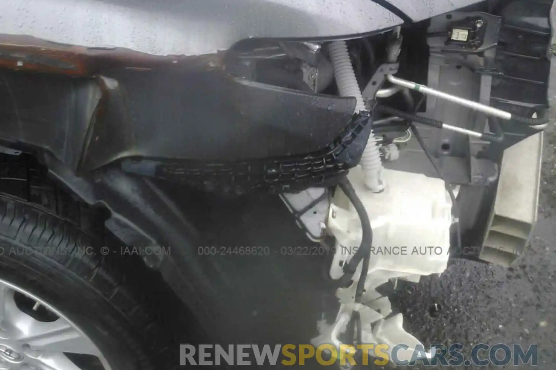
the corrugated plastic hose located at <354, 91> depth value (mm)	1527
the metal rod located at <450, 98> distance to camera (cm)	155.1
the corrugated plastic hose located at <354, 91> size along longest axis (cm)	32.2
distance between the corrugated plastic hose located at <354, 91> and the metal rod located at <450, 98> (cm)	20.7
